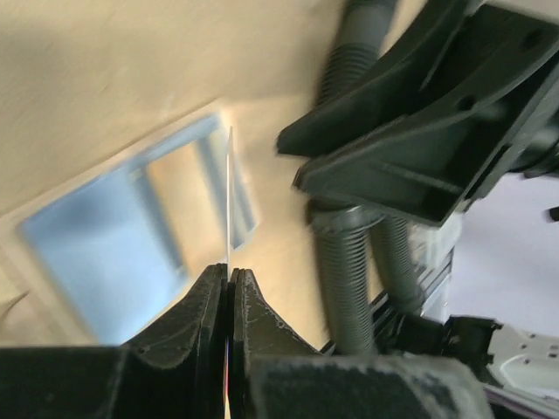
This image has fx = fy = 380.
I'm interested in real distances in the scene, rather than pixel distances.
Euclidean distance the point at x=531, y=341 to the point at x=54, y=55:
22.5in
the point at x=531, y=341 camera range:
19.0in
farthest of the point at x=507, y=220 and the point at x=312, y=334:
the point at x=507, y=220
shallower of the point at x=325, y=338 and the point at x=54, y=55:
the point at x=54, y=55
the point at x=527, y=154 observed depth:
8.5in
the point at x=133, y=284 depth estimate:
8.7in
